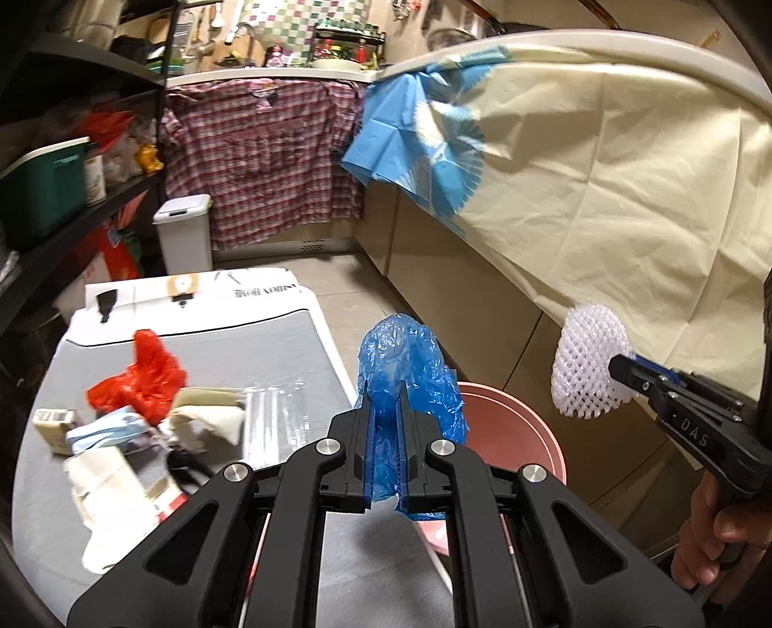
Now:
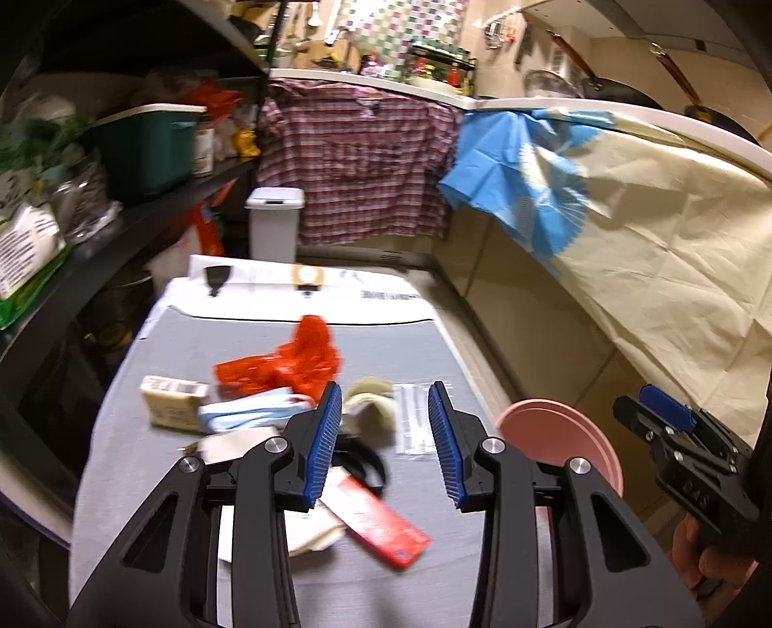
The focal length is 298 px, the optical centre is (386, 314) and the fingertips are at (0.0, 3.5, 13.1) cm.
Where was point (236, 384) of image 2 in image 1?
[105, 407]
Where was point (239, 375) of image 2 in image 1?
[105, 398]
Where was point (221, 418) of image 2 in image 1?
[80, 441]
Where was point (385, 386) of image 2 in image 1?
[222, 393]
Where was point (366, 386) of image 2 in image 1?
[190, 397]
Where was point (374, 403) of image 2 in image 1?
[187, 416]
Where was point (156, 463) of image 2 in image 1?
[57, 488]
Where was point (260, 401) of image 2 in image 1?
[105, 422]
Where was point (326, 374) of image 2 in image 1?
[166, 388]
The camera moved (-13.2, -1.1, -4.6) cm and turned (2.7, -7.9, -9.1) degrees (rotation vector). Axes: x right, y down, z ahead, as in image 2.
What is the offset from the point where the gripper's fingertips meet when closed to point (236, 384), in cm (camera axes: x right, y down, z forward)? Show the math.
In image 1: (105, 407)
Lens distortion: too large to triangulate
Estimated depth ≈ 27.9 cm
Right of the camera ≈ -15.9 cm
Down from the camera ≈ 7.4 cm
Offset = (right, down, depth) - fingertips = (-15.9, 7.4, 27.9) - (0.0, 3.5, 13.1) = (-15.9, 3.9, 14.8) cm
Would the fingertips close on that exact spot? no
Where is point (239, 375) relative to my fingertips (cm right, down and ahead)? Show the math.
In image 1: (105, 398)
Lens distortion: too large to triangulate
Estimated depth ≈ 27.8 cm
Right of the camera ≈ -15.3 cm
Down from the camera ≈ 6.3 cm
Offset = (right, down, depth) - fingertips = (-15.3, 6.3, 27.8) - (0.0, 3.5, 13.1) = (-15.3, 2.8, 14.7) cm
Would the fingertips close on that exact spot? no
